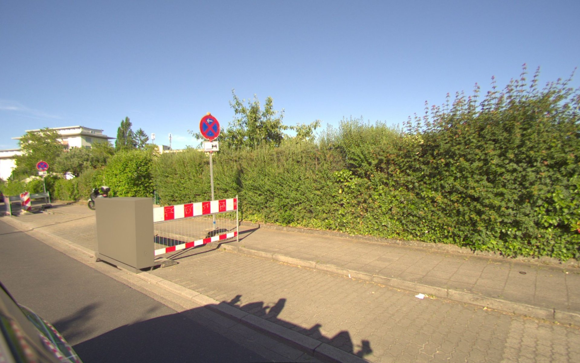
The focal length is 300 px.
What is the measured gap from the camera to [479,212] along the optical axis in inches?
200

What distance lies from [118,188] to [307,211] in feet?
40.2

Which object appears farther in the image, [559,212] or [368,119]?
[368,119]

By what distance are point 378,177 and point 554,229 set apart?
2945 millimetres

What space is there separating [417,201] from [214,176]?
22.6 ft

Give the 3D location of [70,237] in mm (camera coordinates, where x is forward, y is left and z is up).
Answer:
(8481, 6046, -1548)

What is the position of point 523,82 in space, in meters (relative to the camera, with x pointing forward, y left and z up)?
(5.26, -4.16, 1.65)

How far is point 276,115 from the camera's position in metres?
11.0

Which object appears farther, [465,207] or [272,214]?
[272,214]

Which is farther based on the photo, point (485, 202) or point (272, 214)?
point (272, 214)

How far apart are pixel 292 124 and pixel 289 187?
6034 millimetres

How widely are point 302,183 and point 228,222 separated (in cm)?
293

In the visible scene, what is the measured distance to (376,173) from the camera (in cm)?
650

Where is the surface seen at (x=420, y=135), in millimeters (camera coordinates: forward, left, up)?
(5985, -2680, 869)

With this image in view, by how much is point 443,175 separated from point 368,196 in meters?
1.65

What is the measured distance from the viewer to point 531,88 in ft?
16.3

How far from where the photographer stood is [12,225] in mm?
11703

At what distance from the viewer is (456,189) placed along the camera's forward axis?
548 centimetres

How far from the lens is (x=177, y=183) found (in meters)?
11.8

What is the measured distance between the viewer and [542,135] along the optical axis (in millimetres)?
4493

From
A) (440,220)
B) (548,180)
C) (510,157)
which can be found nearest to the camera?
(548,180)

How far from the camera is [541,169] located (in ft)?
15.0

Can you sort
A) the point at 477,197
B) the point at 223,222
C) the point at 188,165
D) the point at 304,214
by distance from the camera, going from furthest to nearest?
the point at 188,165
the point at 223,222
the point at 304,214
the point at 477,197
